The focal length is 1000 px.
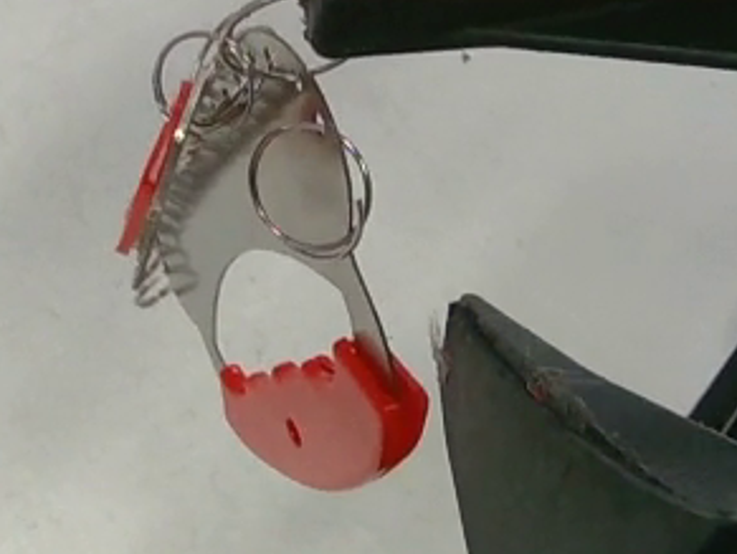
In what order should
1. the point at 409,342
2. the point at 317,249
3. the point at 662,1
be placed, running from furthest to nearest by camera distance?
the point at 409,342, the point at 317,249, the point at 662,1

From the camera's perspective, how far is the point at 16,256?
0.504 metres

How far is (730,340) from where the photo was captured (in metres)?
0.614

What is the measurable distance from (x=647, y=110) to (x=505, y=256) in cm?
15.5

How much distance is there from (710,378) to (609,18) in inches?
19.33

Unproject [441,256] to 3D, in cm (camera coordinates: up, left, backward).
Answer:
(1.2, -4.0, -57.7)

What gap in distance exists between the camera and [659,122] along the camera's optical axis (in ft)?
2.160

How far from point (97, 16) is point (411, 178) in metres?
0.210

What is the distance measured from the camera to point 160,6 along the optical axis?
58.5 centimetres

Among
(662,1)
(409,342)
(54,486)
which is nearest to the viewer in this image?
(662,1)

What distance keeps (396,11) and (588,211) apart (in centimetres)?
49.3

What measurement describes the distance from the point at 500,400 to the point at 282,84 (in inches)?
2.49

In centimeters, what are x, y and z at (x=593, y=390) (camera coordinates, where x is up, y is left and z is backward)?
(-1.2, -2.3, -10.8)

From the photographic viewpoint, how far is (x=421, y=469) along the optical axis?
528mm

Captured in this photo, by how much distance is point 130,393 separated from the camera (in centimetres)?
49.7

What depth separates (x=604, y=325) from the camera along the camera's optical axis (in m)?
0.592

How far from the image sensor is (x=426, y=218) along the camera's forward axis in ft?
1.913

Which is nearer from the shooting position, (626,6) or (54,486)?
(626,6)

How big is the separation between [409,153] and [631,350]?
168 millimetres

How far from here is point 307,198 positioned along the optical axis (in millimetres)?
163

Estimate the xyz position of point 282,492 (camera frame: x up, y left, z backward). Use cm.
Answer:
(-10.6, 4.4, -50.2)

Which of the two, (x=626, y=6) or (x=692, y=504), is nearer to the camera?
(x=692, y=504)

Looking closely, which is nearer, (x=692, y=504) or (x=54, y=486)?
(x=692, y=504)
